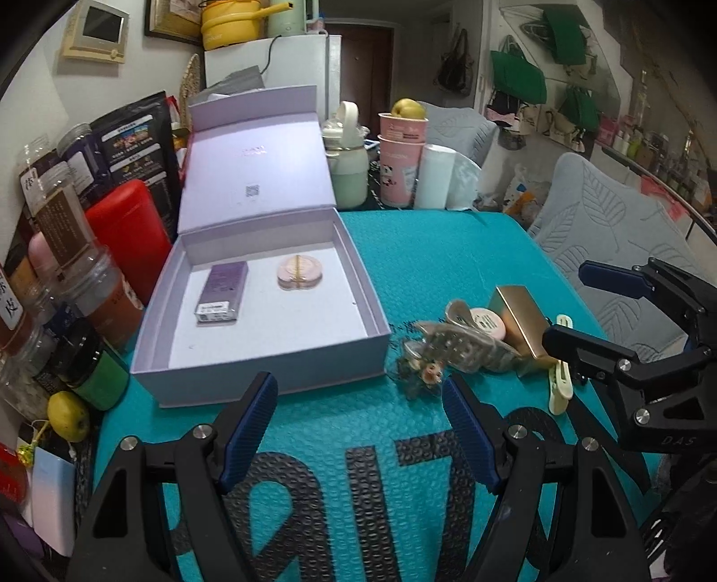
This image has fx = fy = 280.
From the viewpoint, the round pink compact located at (300,272) is farther than the gold box located at (521,321) by approximately seventy-four millimetres.
Of the cream hair clip located at (559,384) and the red canister located at (129,237), the one farther from the camera is the red canister.
The difference in camera distance, the open lilac box located at (261,328) minus the small charm located at (426,373), is sixty-two millimetres.
Measured from the camera, the purple carton located at (222,291) is two hundred eighty-nine millimetres away.
From the lens, the teal mat located at (447,251) is about three hundred eighty-one millimetres away.
In this photo, of pixel (335,418) and the pink round tin located at (486,319), the one closer to the camera is pixel (335,418).
Between pixel (576,311) and pixel (301,485), the one that comes first in depth is pixel (301,485).
